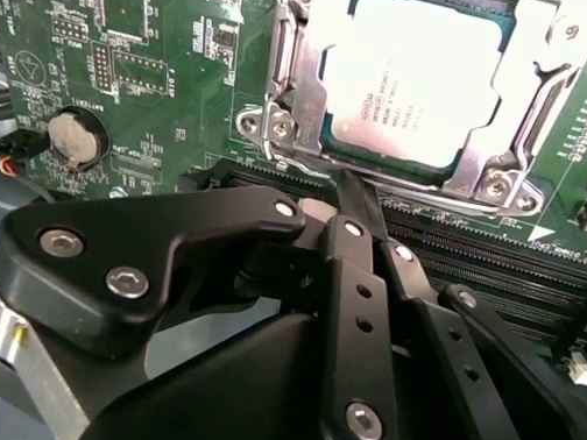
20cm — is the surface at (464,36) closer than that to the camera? yes
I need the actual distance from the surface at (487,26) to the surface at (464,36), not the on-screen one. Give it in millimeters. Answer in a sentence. The distance separating the surface at (487,26) and the surface at (464,36) is roughly 6mm.
